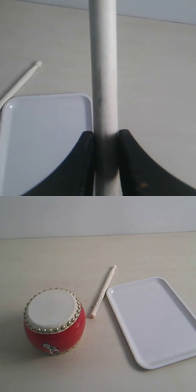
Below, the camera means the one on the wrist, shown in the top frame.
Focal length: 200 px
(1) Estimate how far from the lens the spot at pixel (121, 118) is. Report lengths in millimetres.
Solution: Its depth is about 460 millimetres.
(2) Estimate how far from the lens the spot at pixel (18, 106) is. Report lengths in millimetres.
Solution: Its depth is about 466 millimetres.
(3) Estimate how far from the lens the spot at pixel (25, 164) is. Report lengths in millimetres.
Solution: Its depth is about 409 millimetres.
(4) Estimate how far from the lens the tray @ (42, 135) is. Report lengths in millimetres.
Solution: Its depth is about 437 millimetres.
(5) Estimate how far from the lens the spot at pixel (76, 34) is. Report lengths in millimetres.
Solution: Its depth is about 571 millimetres.
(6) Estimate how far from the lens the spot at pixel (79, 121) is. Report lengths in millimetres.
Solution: Its depth is about 452 millimetres.
